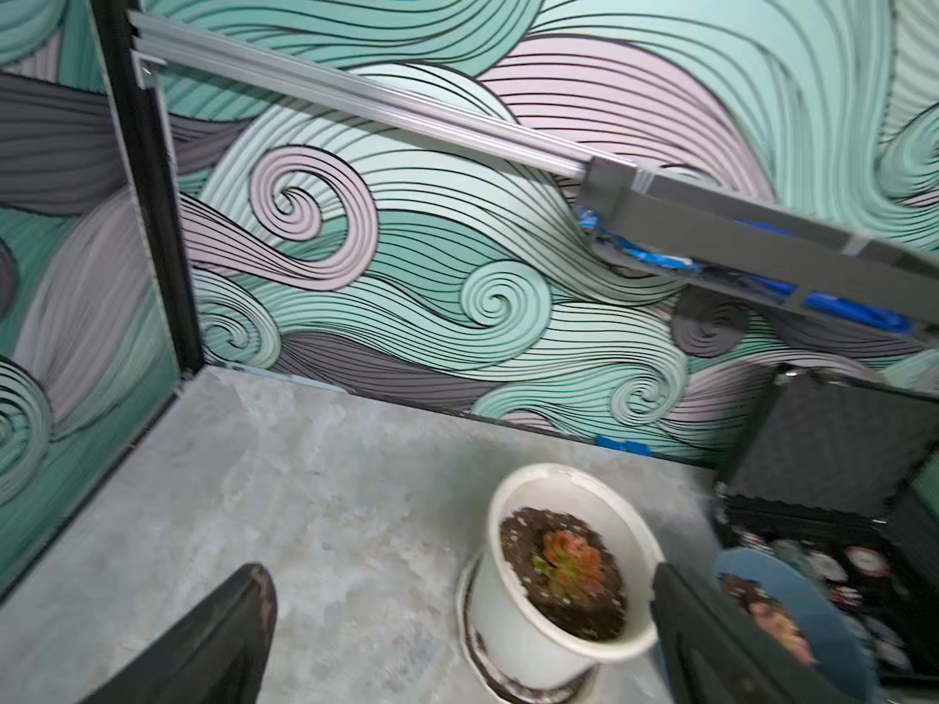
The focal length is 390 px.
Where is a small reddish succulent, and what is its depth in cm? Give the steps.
Position in the image: (570, 563)
Opposite edges: (549, 582), (594, 548)
Span in pixels = √((594 - 549)² + (582 - 548)²) = 56 px
Actual span ≈ 5.3 cm
Distance from the camera = focal length × actual span / span in pixels = 390 × 5.3 / 56 = 36.9 cm
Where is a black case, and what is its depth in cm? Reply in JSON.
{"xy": [836, 443], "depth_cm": 56.7}
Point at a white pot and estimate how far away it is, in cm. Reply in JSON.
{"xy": [539, 656], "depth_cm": 33.0}
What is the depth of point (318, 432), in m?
0.554
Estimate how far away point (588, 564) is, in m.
0.370
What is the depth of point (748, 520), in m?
0.597
